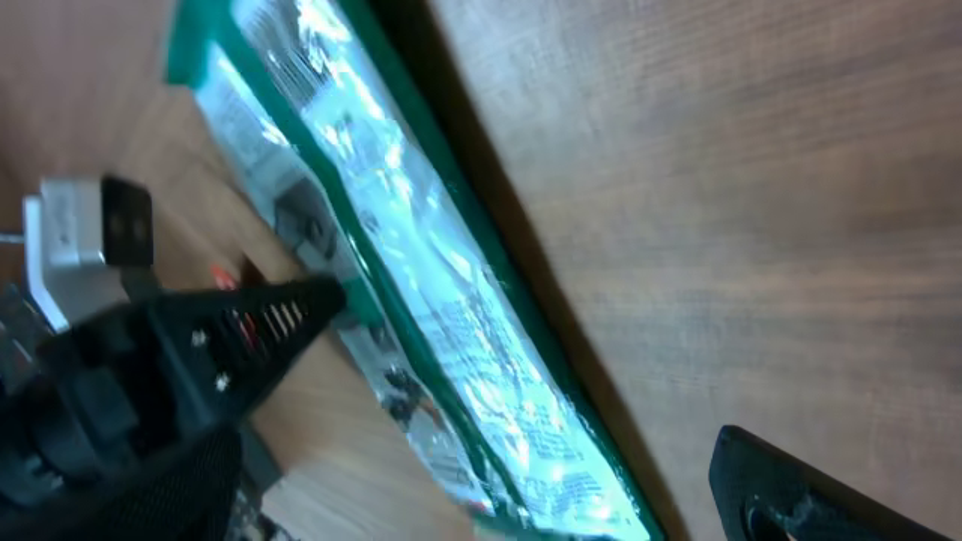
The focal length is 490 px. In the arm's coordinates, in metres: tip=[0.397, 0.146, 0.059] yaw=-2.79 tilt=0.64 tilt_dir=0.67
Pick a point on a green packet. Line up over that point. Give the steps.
Green packet: at (325, 132)
Where the gripper would land: (616, 277)
Error right in the picture ≈ -0.105 m
Error up in the picture ≈ 0.025 m
Picture right, in the arm's axes = (cos(yaw), sin(yaw)) = (cos(-2.79), sin(-2.79)) = (-0.939, -0.344)
Picture up, in the arm's axes = (-sin(yaw), cos(yaw)) = (0.344, -0.939)
Move = error right × picture right + error up × picture up = -0.105 × (-0.939, -0.344) + 0.025 × (0.344, -0.939) = (0.107, 0.013) m
Goal = tip + move = (0.397, 0.146) + (0.107, 0.013) = (0.504, 0.159) m
Length of the move = √(0.107² + 0.013²) = 0.108 m
Lined up already (within 0.02 m)? 0.108 ≥ 0.02, so no
